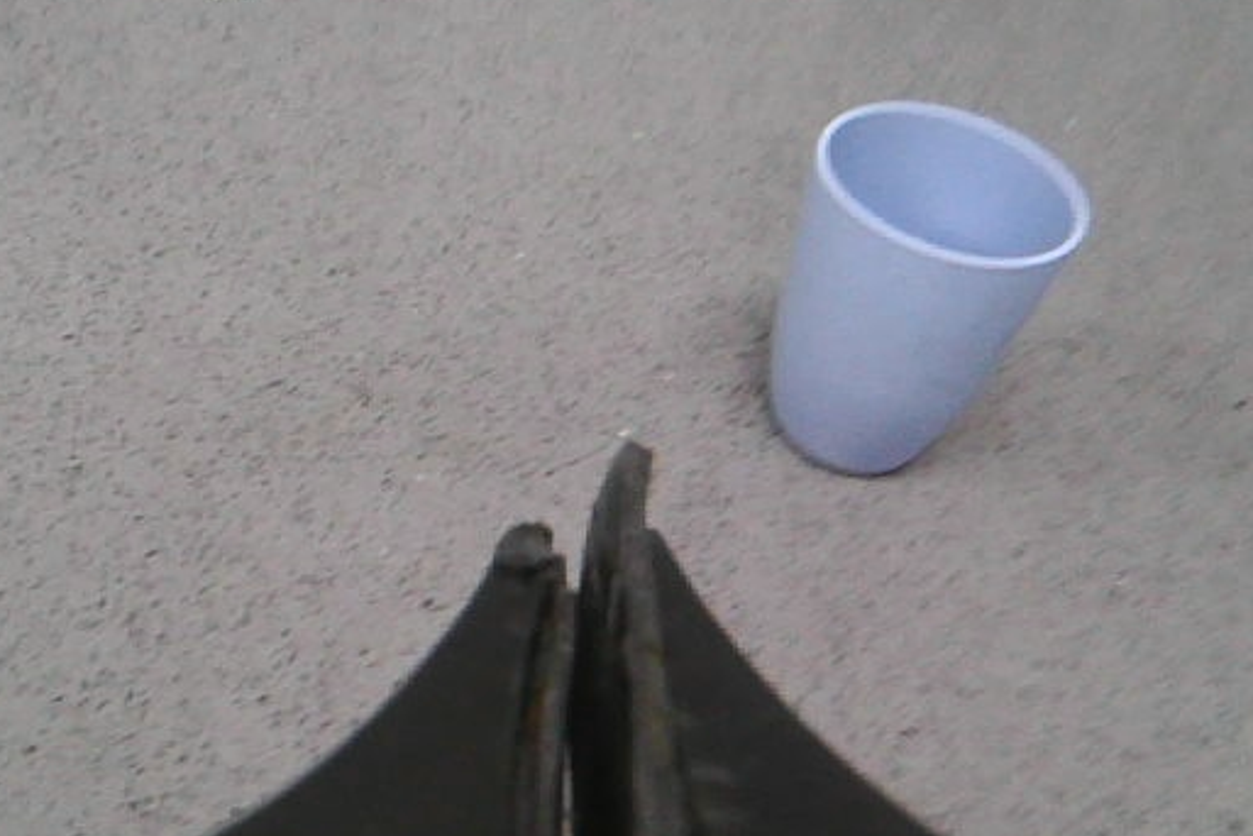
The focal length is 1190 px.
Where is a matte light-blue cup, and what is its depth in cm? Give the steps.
Position in the image: (944, 221)
Edge pixels: (784, 431), (996, 123)
Span in the image = sqrt((996 - 784)**2 + (431 - 123)**2) = 374 px
Actual span ~ 11.8 cm
Depth = focal length * actual span / span in the image = 1190 * 11.8 / 374 = 37.5 cm
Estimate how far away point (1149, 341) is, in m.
0.48
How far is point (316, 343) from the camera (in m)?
0.41
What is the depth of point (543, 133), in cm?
51.9
